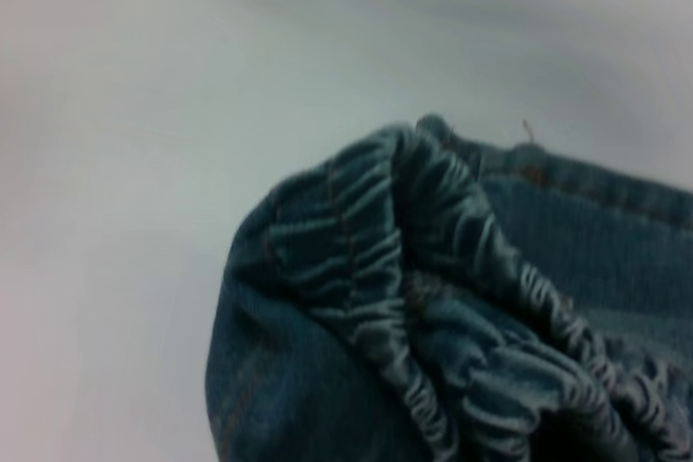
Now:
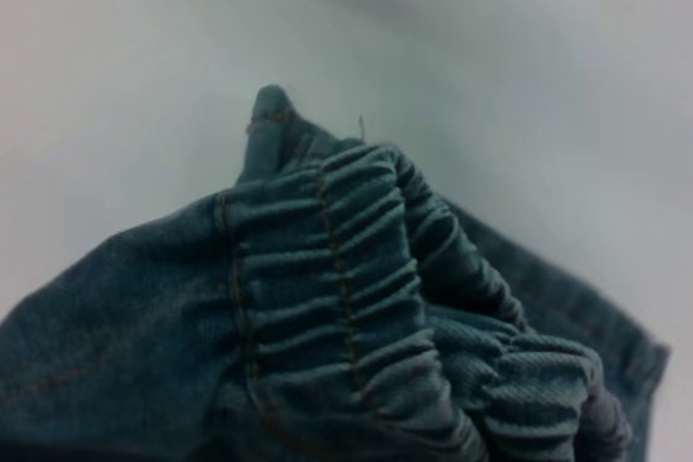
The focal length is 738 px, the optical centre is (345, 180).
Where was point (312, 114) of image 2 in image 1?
[477, 131]
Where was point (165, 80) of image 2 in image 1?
[323, 140]
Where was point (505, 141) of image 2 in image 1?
[685, 103]
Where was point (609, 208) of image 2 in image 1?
out of view
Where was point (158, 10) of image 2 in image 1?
[298, 78]
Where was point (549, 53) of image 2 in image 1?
out of view
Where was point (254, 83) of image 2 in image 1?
[407, 119]
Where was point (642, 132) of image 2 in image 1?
out of view
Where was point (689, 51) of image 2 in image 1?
out of view
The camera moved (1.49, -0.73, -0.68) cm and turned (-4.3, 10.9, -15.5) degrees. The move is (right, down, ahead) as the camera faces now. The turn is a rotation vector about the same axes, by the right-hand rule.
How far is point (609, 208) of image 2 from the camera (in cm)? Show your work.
In image 1: out of view, so can't triangulate
Depth by eye ≈ 35.4 cm
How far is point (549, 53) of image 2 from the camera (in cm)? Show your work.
In image 1: out of view, so can't triangulate
Depth by eye ≈ 37.9 cm
